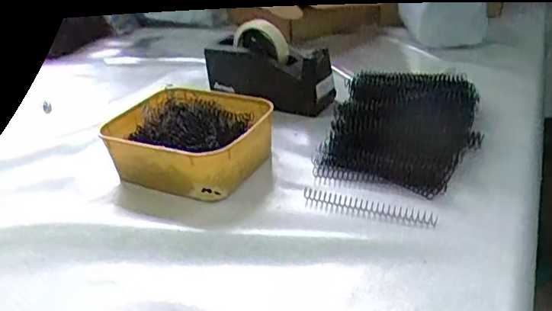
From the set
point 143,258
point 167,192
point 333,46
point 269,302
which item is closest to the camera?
point 269,302

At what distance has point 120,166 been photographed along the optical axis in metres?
0.652

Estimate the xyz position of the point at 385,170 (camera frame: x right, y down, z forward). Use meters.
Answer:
(0.132, 0.018, 0.606)

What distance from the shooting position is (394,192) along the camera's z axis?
569 mm

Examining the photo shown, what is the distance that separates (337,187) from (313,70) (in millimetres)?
211

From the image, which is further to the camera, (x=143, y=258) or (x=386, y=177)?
(x=386, y=177)

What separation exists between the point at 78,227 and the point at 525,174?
503mm

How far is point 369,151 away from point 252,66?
0.274m

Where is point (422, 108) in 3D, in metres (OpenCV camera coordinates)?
(0.177, -0.057, 0.609)

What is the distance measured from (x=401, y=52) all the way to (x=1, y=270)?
812mm

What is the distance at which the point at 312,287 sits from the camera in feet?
1.493

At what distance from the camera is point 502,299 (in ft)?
1.451

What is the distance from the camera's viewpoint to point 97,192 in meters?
0.657

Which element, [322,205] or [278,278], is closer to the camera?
[278,278]

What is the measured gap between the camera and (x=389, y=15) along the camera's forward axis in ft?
3.774

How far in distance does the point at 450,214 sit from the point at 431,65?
501 millimetres

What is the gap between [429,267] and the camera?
473 mm

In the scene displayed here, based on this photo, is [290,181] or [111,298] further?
[290,181]

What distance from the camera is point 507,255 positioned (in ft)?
1.618

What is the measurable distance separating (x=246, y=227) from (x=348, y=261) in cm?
11.6

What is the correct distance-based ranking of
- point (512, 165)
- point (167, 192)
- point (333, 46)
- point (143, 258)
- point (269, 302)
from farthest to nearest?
1. point (333, 46)
2. point (167, 192)
3. point (512, 165)
4. point (143, 258)
5. point (269, 302)

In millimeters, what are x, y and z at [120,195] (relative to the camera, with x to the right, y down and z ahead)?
(-201, 52, 652)

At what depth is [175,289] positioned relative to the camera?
1.568 ft
